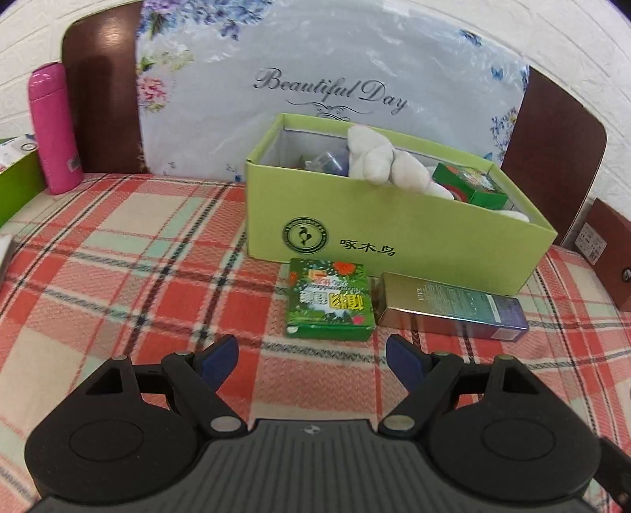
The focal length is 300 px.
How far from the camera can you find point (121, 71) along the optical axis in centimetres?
25.3

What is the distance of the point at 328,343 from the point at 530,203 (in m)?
0.249

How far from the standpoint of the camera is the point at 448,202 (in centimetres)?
19.2

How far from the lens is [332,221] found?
0.214m

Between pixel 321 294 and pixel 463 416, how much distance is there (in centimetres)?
15.2

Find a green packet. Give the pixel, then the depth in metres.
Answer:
[329,302], 0.202 metres

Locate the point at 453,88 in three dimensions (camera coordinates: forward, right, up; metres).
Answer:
(0.263, 0.164, 0.206)

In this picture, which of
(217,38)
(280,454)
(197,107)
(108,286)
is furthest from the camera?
(197,107)

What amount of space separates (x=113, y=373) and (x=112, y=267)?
0.590 feet

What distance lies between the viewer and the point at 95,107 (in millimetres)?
282

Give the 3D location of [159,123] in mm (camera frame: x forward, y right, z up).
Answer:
(304, -193, 183)

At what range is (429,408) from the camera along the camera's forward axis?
0.065m

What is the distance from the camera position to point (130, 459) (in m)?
0.042

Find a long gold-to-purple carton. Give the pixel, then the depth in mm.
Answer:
[449, 305], 210 mm

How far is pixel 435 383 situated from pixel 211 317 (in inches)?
6.44

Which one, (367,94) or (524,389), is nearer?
(524,389)

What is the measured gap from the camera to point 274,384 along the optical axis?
17.1 centimetres

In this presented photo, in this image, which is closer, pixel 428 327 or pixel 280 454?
pixel 280 454

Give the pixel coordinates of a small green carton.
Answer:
(473, 183)

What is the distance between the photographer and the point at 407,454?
0.165ft

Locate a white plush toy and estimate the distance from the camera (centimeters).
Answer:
(378, 158), 18.4 centimeters
